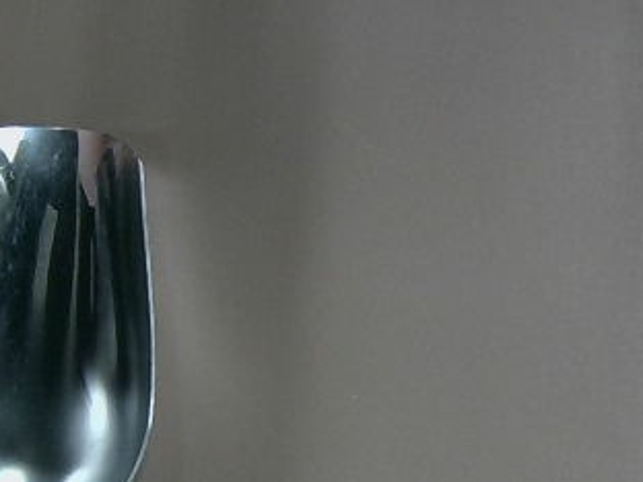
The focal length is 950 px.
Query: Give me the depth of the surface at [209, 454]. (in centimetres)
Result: 33.9 cm
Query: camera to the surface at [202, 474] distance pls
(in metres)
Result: 0.338 m
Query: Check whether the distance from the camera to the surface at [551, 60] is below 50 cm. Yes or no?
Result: yes
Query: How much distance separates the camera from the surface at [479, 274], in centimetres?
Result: 33.2 cm
